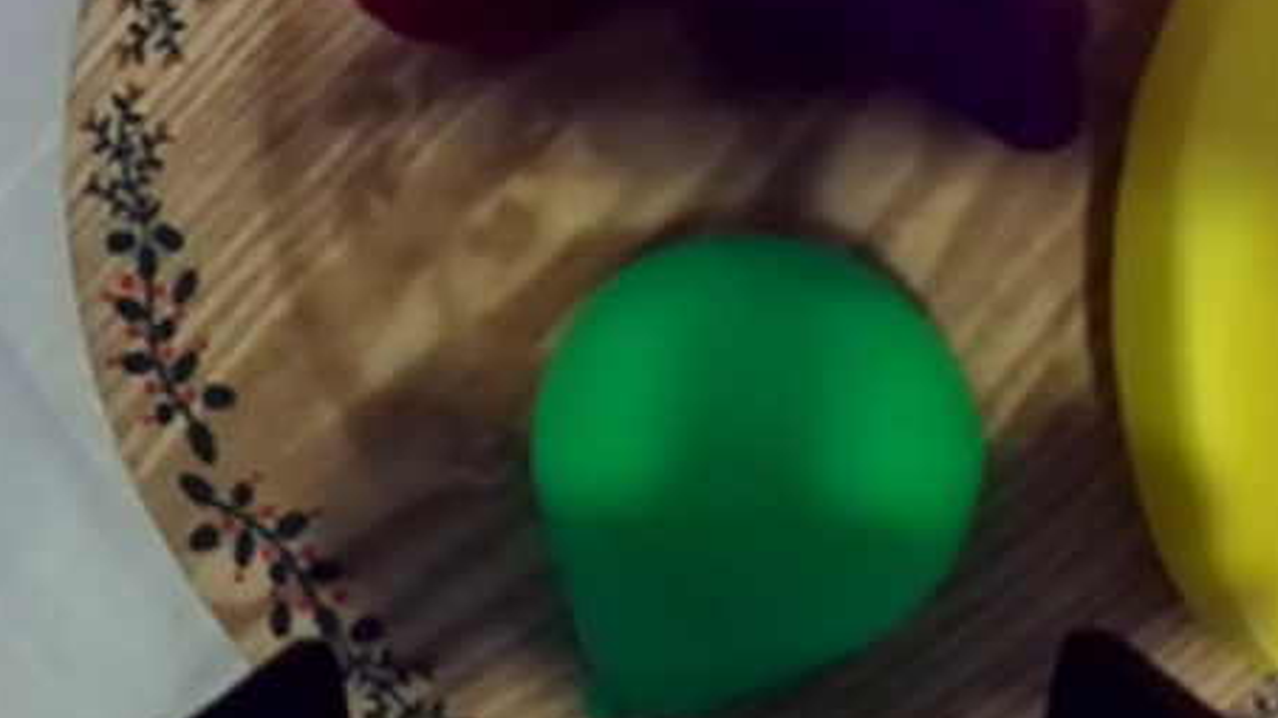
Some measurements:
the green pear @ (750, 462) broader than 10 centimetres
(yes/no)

No.

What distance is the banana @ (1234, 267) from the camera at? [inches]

Approximately 5.8 inches.

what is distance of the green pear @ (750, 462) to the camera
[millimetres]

Approximately 138 millimetres.

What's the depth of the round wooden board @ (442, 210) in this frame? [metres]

Approximately 0.191 metres.

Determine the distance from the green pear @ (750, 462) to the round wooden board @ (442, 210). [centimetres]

Approximately 8.8 centimetres.

